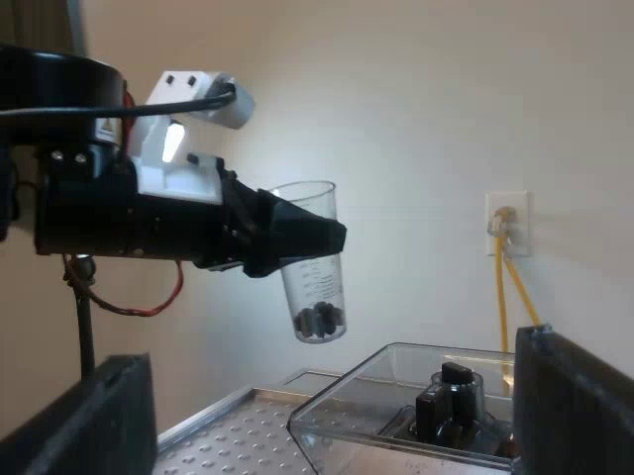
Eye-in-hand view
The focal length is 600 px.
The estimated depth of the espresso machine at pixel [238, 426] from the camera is 0.489 m.
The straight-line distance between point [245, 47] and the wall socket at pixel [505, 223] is 0.699 m.
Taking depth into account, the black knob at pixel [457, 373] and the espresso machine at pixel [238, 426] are 0.193 m apart.
